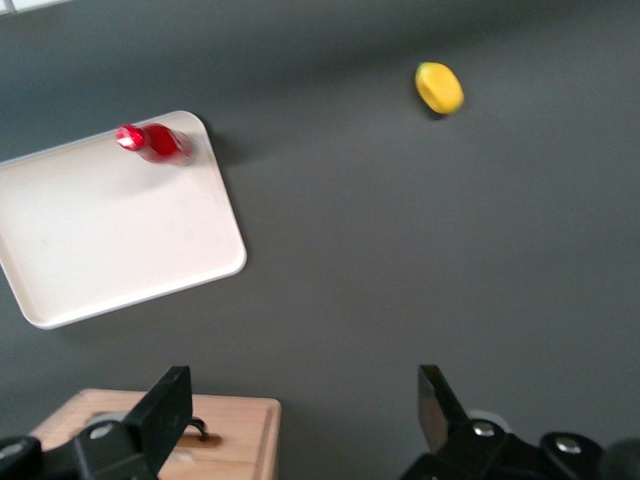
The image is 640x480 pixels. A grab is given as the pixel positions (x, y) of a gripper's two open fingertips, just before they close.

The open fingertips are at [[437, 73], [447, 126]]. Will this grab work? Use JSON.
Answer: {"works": false, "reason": "finger_hits_object"}

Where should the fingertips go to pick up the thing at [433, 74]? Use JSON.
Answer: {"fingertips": [[420, 112], [449, 65]]}

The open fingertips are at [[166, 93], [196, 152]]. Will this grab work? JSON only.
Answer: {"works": false, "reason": "misses"}

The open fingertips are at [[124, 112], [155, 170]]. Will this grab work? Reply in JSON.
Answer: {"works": true}

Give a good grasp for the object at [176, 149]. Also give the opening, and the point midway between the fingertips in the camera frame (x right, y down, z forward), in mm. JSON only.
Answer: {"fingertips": [[112, 153], [174, 131]], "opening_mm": 78, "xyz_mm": [-213, -116, 452]}

